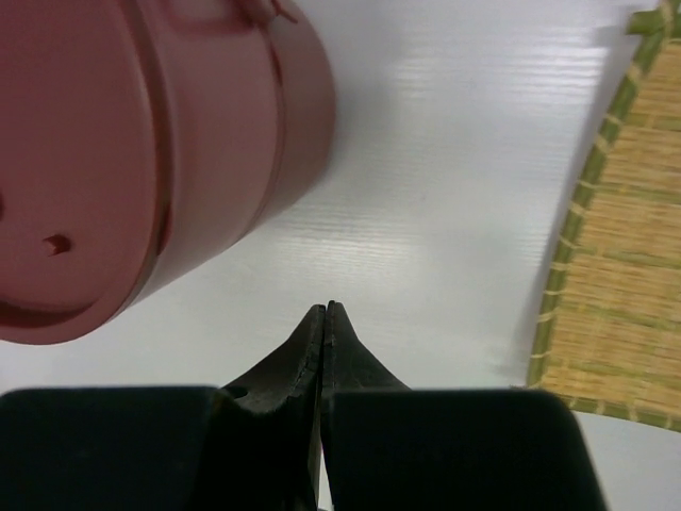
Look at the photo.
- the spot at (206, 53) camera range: 120 mm
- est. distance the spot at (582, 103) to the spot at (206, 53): 185 mm
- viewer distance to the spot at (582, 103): 211 mm
